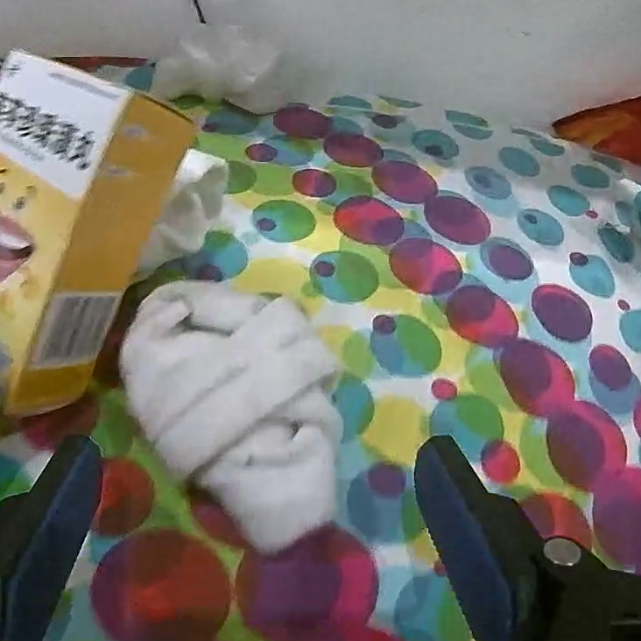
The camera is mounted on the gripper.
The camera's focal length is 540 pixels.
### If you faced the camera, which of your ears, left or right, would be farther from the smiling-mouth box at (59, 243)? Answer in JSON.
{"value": "left"}

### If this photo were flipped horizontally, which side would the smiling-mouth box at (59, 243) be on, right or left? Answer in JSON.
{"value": "right"}

